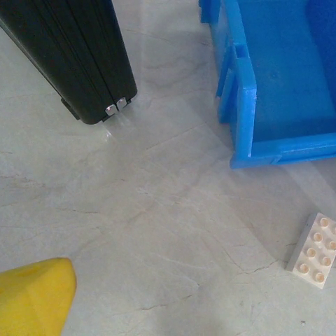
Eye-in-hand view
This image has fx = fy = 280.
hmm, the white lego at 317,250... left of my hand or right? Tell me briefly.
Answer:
To line up with the white lego at 317,250, the gripper must shift right.
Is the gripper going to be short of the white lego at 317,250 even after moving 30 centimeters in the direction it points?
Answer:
Nope.
